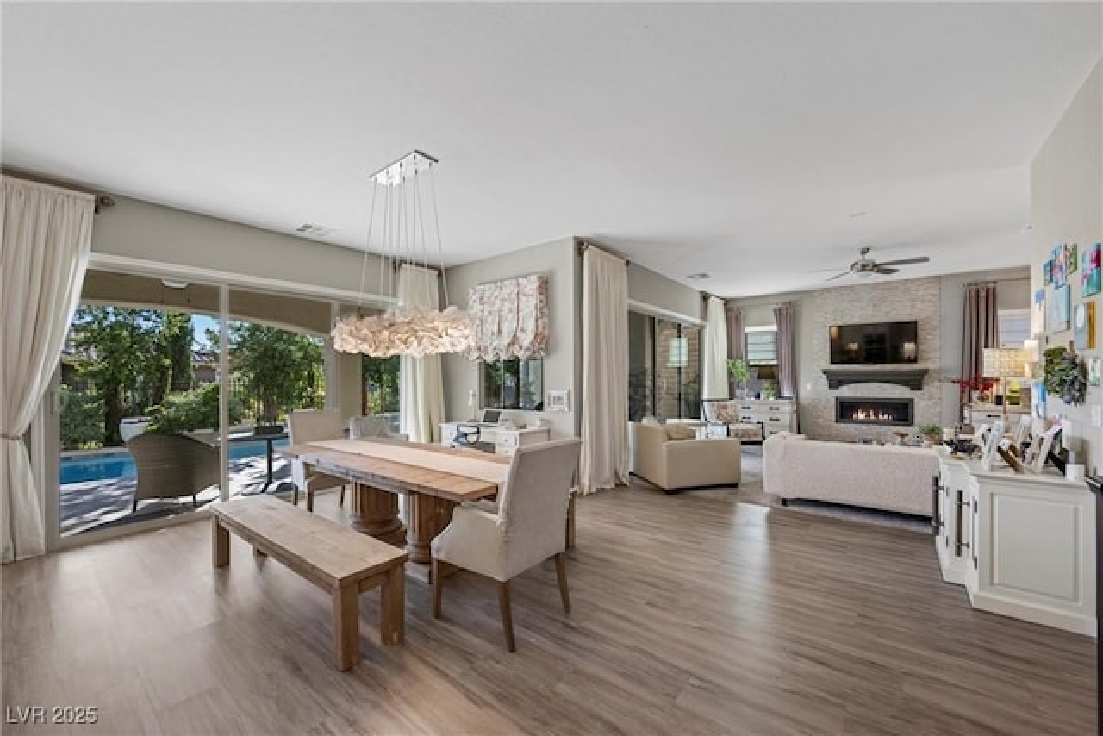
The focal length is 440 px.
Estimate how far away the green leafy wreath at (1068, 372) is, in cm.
239.3
